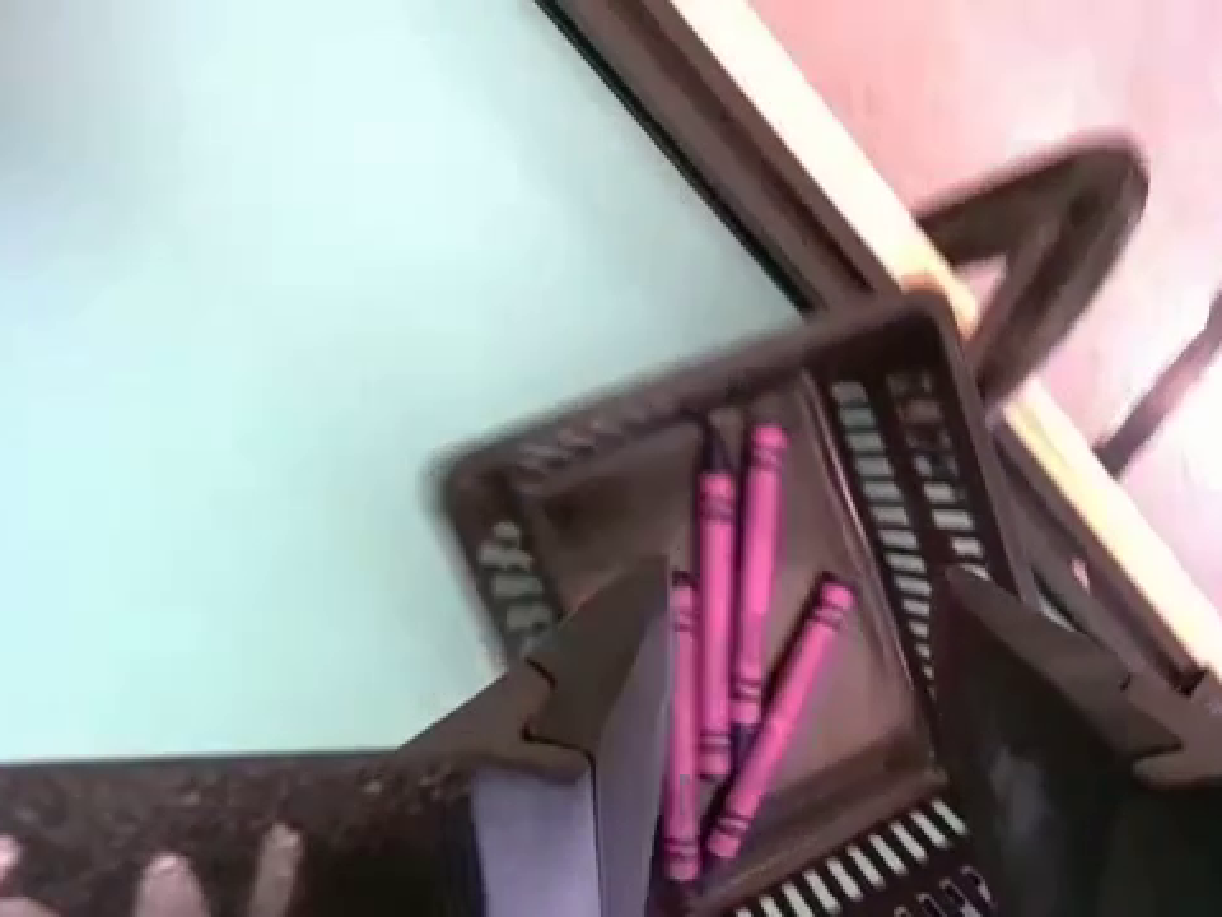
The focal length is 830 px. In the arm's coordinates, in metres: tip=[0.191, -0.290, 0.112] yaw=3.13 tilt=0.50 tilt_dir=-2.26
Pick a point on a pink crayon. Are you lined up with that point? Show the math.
Pink crayon: at (716, 487)
Where the gripper would land: (624, 543)
Offset right in the image: about 0.021 m
Offset up in the image: about 0.015 m
Image right, in the arm's axes = (cos(yaw), sin(yaw)) = (cos(3.13), sin(3.13)) = (-1.000, 0.012)
Image up, in the arm's axes = (-sin(yaw), cos(yaw)) = (-0.012, -1.000)
Move = offset right * image right + offset up * image up = 0.021 * (-1.000, 0.012) + 0.015 * (-0.012, -1.000) = (-0.021, -0.015) m
Target = tip + move = (0.191, -0.290) + (-0.021, -0.015) = (0.170, -0.305) m
Length of the move = sqrt((-0.021)^2 + (-0.015)^2) = 0.026 m
Lined up (within 0.02 m)? 0.026 >= 0.02, so no
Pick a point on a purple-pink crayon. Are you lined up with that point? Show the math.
Purple-pink crayon: at (836, 597)
Where the gripper would land: (624, 543)
Offset right in the image: about 0.055 m
Offset up in the image: about -0.014 m
Image right, in the arm's axes = (cos(yaw), sin(yaw)) = (cos(3.13), sin(3.13)) = (-1.000, 0.012)
Image up, in the arm's axes = (-sin(yaw), cos(yaw)) = (-0.012, -1.000)
Move = offset right * image right + offset up * image up = 0.055 * (-1.000, 0.012) + (-0.014) * (-0.012, -1.000) = (-0.055, 0.015) m
Target = tip + move = (0.191, -0.290) + (-0.055, 0.015) = (0.136, -0.275) m
Length of the move = sqrt((-0.055)^2 + 0.015^2) = 0.057 m
Lined up (within 0.02 m)? 0.057 >= 0.02, so no
